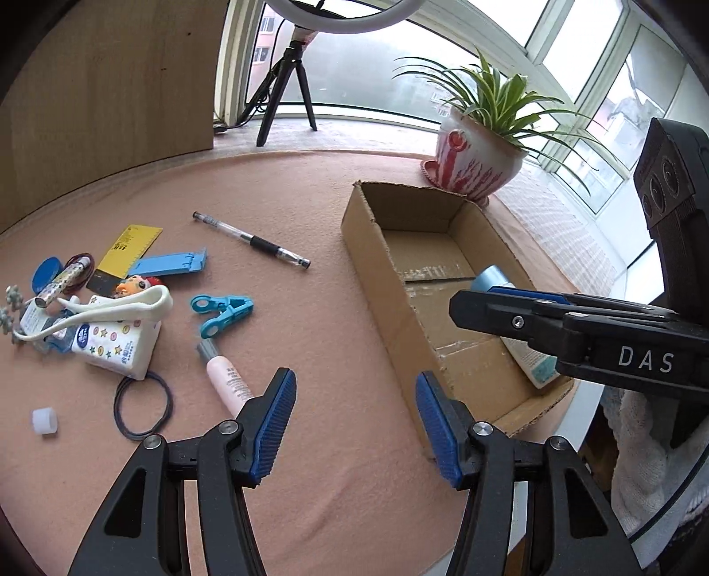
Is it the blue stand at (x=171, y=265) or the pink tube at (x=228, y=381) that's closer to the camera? pink tube
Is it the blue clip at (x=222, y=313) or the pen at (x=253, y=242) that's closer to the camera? blue clip
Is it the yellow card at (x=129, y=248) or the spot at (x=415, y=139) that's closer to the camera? yellow card at (x=129, y=248)
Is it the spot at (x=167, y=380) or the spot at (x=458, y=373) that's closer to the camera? spot at (x=167, y=380)
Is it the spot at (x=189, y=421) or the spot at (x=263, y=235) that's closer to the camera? spot at (x=189, y=421)
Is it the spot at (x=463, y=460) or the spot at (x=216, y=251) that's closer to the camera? spot at (x=463, y=460)
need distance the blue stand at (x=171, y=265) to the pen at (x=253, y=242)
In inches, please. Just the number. 3.3
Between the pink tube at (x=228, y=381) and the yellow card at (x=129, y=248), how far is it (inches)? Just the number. 7.5
